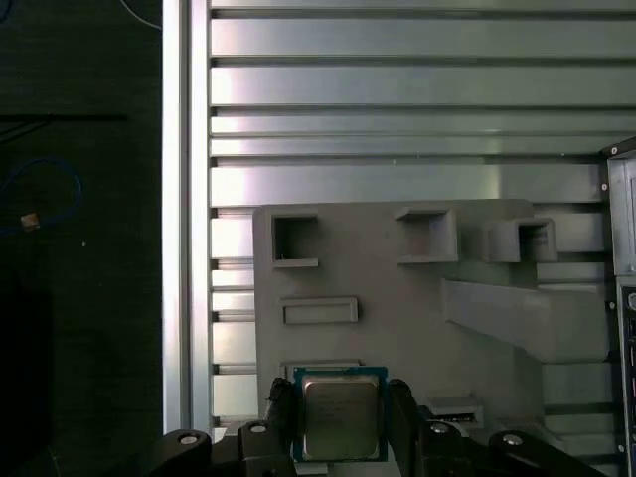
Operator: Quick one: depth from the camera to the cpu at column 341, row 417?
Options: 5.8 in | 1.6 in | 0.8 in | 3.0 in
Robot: 5.8 in
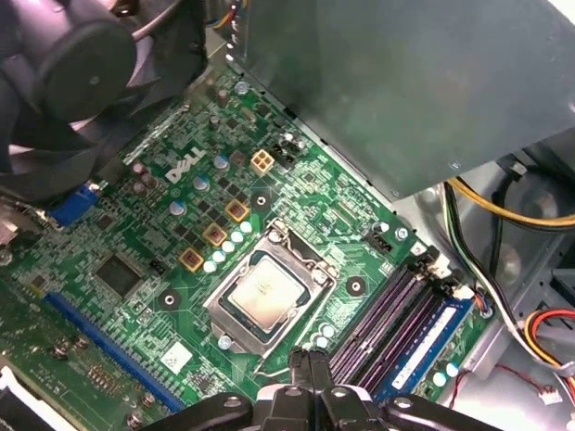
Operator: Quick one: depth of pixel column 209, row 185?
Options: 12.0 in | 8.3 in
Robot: 8.3 in
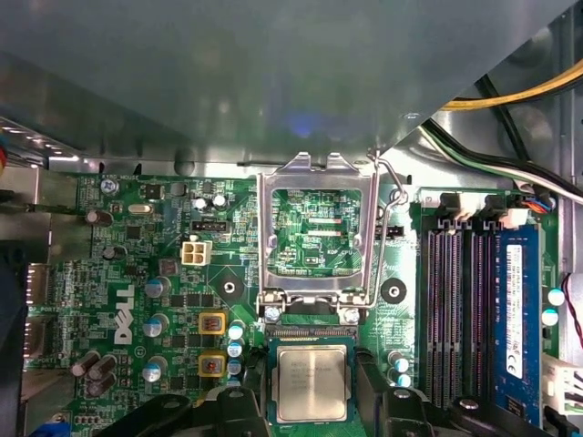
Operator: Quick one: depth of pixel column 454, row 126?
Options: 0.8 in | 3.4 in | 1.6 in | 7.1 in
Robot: 7.1 in
